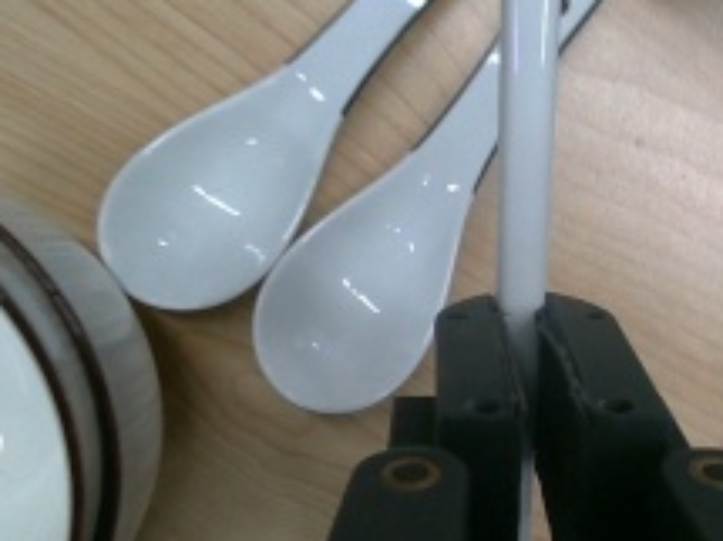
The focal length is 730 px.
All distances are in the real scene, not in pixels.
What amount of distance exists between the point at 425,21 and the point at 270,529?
0.144 metres

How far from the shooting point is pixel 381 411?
19.9 cm

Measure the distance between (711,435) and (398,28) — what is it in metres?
0.136

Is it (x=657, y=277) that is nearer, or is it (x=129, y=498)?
(x=129, y=498)

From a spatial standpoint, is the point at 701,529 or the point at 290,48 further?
the point at 290,48

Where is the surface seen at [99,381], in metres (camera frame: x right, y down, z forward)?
(-0.047, 0.020, 0.138)

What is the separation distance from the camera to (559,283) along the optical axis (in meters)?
0.192

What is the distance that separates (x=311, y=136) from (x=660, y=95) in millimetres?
91

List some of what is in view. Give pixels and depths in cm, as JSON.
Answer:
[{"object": "single white chopstick", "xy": [526, 115], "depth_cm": 8.2}]

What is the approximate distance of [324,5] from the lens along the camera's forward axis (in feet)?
0.640

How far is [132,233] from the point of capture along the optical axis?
18.5cm

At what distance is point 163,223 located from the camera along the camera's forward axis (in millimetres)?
187

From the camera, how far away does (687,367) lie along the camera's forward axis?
189mm

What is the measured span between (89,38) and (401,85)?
8.2 cm

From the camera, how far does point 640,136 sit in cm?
18.7

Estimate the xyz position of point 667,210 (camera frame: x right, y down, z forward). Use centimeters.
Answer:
(8.2, -1.6, 18.7)

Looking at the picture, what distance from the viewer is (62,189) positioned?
0.207m

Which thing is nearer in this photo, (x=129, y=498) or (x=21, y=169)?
(x=129, y=498)
